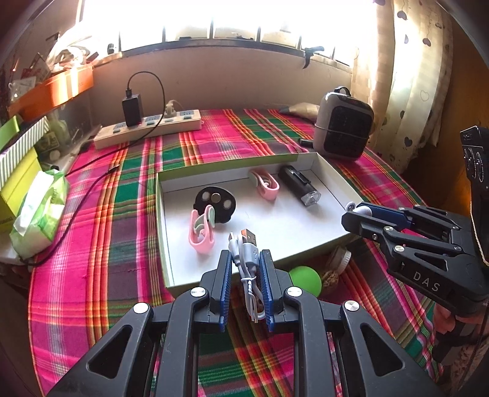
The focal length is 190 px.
Q: After a horizontal flip of the image, would the black torch sit on the right side of the black disc?
A: no
Q: Sweeping a sheet leftward across the whole view, which ends up covered first: the black torch or the black disc?
A: the black torch
Q: Of two statements, 'the white tray at (324, 232) is left of the centre' and 'the white tray at (324, 232) is right of the centre', which is false, the first or the second?
A: the first
